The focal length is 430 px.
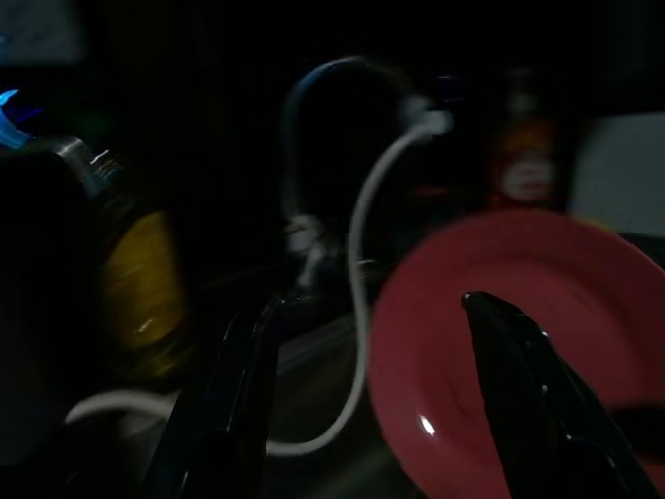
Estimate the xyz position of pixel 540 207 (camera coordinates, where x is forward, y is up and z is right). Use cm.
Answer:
(62.3, 6.1, 30.1)

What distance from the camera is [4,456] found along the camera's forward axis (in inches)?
12.21

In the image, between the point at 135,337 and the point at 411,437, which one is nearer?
the point at 411,437

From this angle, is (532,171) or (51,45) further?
(532,171)

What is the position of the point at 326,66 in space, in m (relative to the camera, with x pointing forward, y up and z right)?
(0.474, 0.205, -0.012)

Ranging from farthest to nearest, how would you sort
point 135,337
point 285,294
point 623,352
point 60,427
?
point 285,294
point 135,337
point 60,427
point 623,352

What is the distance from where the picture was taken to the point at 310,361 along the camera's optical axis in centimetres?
49.3

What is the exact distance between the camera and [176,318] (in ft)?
1.446

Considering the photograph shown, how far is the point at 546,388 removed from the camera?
0.071 m

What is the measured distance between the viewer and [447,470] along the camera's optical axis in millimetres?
300

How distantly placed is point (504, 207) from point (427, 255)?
361 mm

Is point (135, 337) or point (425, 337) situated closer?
point (425, 337)

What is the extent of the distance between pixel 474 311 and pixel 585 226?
23.6 centimetres

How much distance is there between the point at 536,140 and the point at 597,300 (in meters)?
0.375

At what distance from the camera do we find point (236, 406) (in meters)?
0.067

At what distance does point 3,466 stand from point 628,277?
463 millimetres

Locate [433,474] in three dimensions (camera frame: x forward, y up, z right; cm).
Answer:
(30.1, -16.2, 6.9)

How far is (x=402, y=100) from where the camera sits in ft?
1.654

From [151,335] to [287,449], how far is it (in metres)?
0.181

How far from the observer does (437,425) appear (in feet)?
1.017

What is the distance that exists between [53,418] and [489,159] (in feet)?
1.978

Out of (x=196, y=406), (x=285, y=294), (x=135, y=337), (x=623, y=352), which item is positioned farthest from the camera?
(x=285, y=294)

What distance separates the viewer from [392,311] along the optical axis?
0.333 meters
